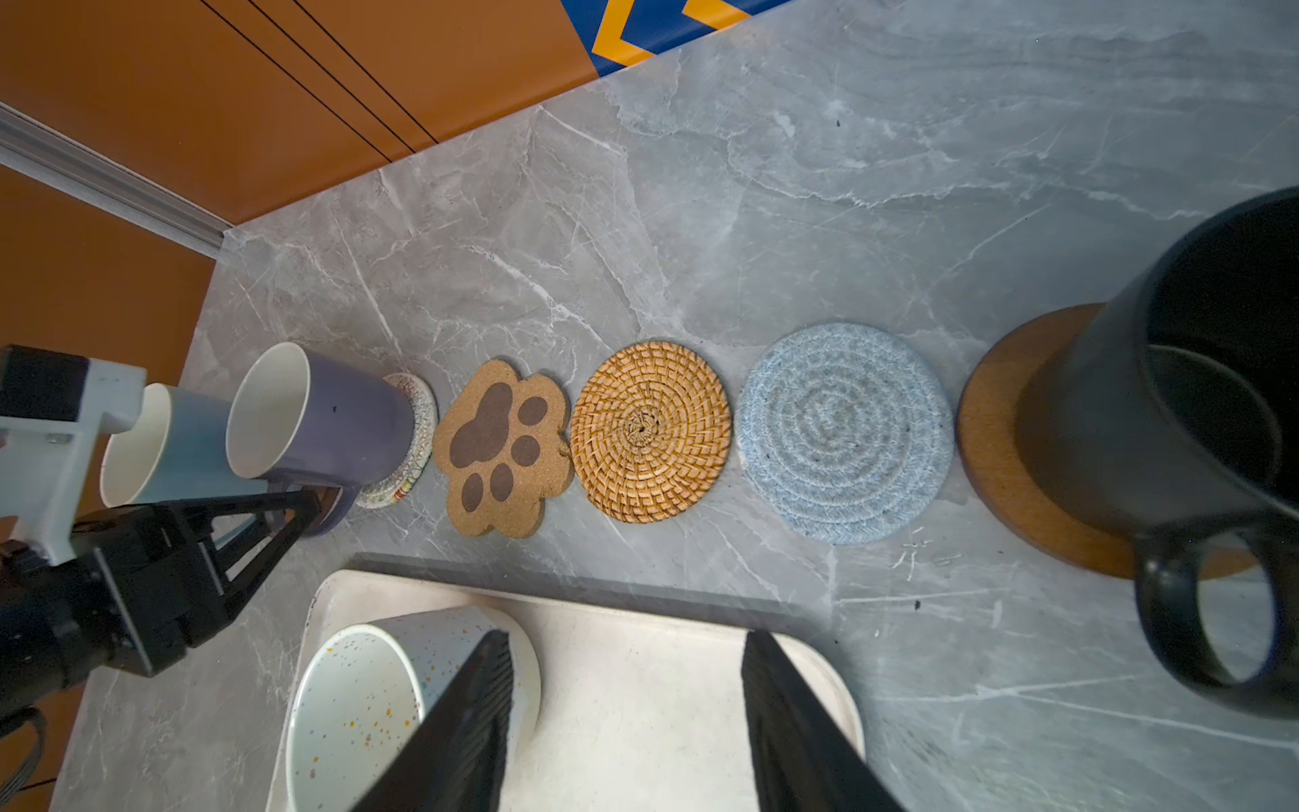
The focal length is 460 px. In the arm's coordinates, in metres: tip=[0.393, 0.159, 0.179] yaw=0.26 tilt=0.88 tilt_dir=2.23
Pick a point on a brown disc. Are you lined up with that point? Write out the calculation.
Brown disc: at (1098, 551)
Spot straight below the gripper: (763, 593)
Error right in the picture ≈ 0.135 m
Error up in the picture ≈ 0.019 m
Picture right, in the arm's axes = (cos(yaw), sin(yaw)) = (cos(0.26), sin(0.26)) = (0.966, 0.257)
Picture up, in the arm's axes = (-sin(yaw), cos(yaw)) = (-0.257, 0.966)
Move = error right × picture right + error up × picture up = 0.135 × (0.966, 0.257) + 0.019 × (-0.257, 0.966) = (0.126, 0.053) m
Goal = tip + move = (0.393, 0.159) + (0.126, 0.053) = (0.519, 0.212) m
Length of the move = √(0.126² + 0.053²) = 0.137 m
Lined up (within 0.02 m)? 0.137 ≥ 0.02, so no
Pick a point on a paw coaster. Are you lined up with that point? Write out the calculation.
Paw coaster: at (503, 458)
Spot straight below the gripper: (763, 593)
Error right in the picture ≈ -0.170 m
Error up in the picture ≈ 0.079 m
Picture right, in the arm's axes = (cos(yaw), sin(yaw)) = (cos(0.26), sin(0.26)) = (0.966, 0.257)
Picture up, in the arm's axes = (-sin(yaw), cos(yaw)) = (-0.257, 0.966)
Move = error right × picture right + error up × picture up = -0.170 × (0.966, 0.257) + 0.079 × (-0.257, 0.966) = (-0.185, 0.033) m
Goal = tip + move = (0.393, 0.159) + (-0.185, 0.033) = (0.208, 0.192) m
Length of the move = √((-0.185)² + 0.033²) = 0.188 m
Lined up (within 0.02 m)? 0.188 ≥ 0.02, so no
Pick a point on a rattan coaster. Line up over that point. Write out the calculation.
Rattan coaster: at (651, 413)
Spot straight below the gripper: (763, 593)
Error right in the picture ≈ -0.058 m
Error up in the picture ≈ 0.097 m
Picture right, in the arm's axes = (cos(yaw), sin(yaw)) = (cos(0.26), sin(0.26)) = (0.966, 0.257)
Picture up, in the arm's axes = (-sin(yaw), cos(yaw)) = (-0.257, 0.966)
Move = error right × picture right + error up × picture up = -0.058 × (0.966, 0.257) + 0.097 × (-0.257, 0.966) = (-0.081, 0.079) m
Goal = tip + move = (0.393, 0.159) + (-0.081, 0.079) = (0.312, 0.238) m
Length of the move = √((-0.081)² + 0.079²) = 0.113 m
Lined up before moving (within 0.02 m)? 0.113 ≥ 0.02, so no
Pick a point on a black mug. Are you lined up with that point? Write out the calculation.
Black mug: at (1157, 430)
Spot straight below the gripper: (763, 593)
Error right in the picture ≈ 0.120 m
Error up in the picture ≈ 0.046 m
Picture right, in the arm's axes = (cos(yaw), sin(yaw)) = (cos(0.26), sin(0.26)) = (0.966, 0.257)
Picture up, in the arm's axes = (-sin(yaw), cos(yaw)) = (-0.257, 0.966)
Move = error right × picture right + error up × picture up = 0.120 × (0.966, 0.257) + 0.046 × (-0.257, 0.966) = (0.104, 0.075) m
Goal = tip + move = (0.393, 0.159) + (0.104, 0.075) = (0.497, 0.234) m
Length of the move = √(0.104² + 0.075²) = 0.128 m
Lined up (within 0.02 m)? 0.128 ≥ 0.02, so no
